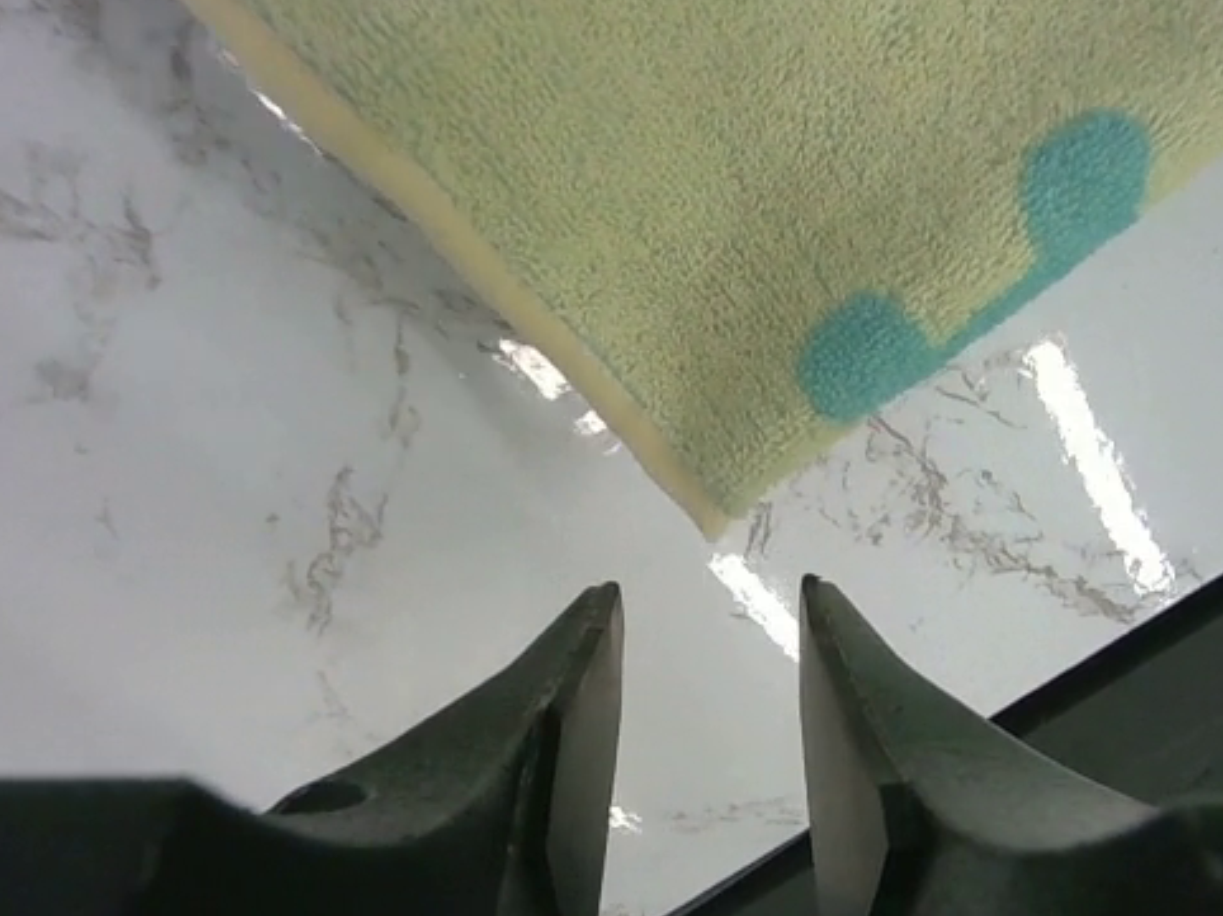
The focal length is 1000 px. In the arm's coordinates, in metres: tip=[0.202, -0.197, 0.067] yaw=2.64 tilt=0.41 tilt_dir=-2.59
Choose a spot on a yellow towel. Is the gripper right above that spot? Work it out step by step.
Yellow towel: at (757, 130)
Spot straight below the gripper: (677, 514)
Error right in the image ≈ 0.014 m
Error up in the image ≈ 0.062 m
Image right, in the arm's axes = (cos(yaw), sin(yaw)) = (cos(2.64), sin(2.64)) = (-0.877, 0.481)
Image up, in the arm's axes = (-sin(yaw), cos(yaw)) = (-0.481, -0.877)
Move = error right · image right + error up · image up = 0.014 · (-0.877, 0.481) + 0.062 · (-0.481, -0.877) = (-0.042, -0.048) m
Target = tip + move = (0.202, -0.197) + (-0.042, -0.048) = (0.160, -0.245) m
Distance to move = √((-0.042)² + (-0.048)²) = 0.064 m
Lined up (within 0.02 m)? 0.064 ≥ 0.02, so no
